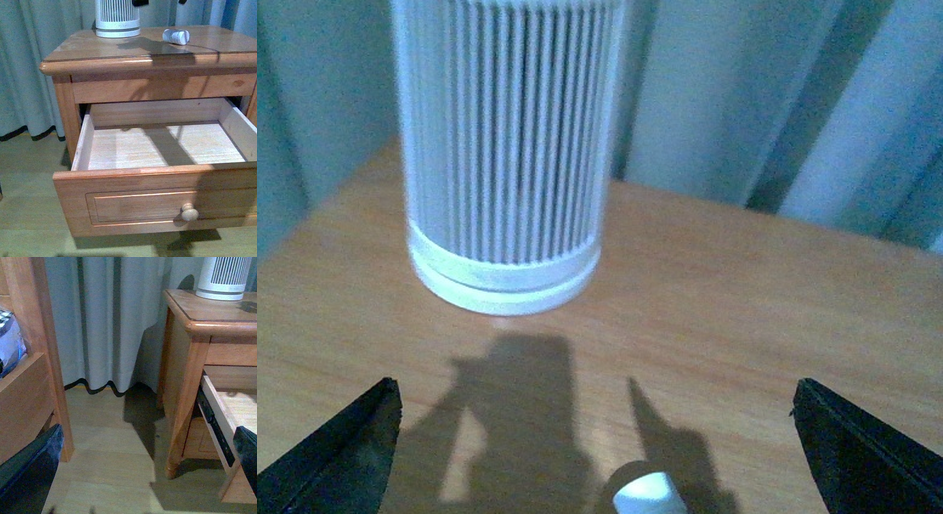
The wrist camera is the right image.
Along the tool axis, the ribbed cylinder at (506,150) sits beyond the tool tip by 143 millimetres.
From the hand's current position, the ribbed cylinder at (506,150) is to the left.
